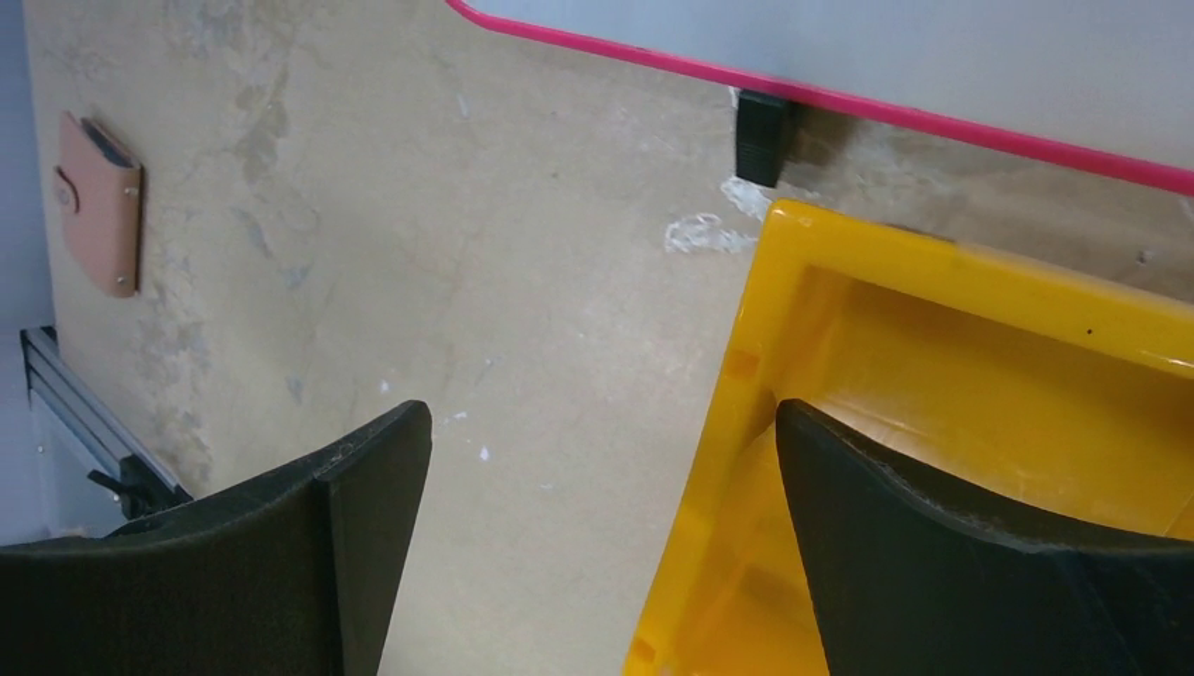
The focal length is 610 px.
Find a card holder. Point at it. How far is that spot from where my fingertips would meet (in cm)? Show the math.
Where the fingertips would meet: at (601, 411), depth ≈ 15.0 cm
Card holder: at (97, 172), depth ≈ 39.3 cm
Ahead = object depth − fingertip depth = 39.3 − 15.0 = 24.3 cm
Right of the fingertips ≈ -33.0 cm
Down from the fingertips ≈ -13.0 cm
Distance = √(ahead² + right² + down²) = √(24.3² + (-33.0)² + (-13.0)²) = 43.0 cm
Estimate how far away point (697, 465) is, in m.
0.141
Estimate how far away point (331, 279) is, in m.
0.322
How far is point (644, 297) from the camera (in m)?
0.227
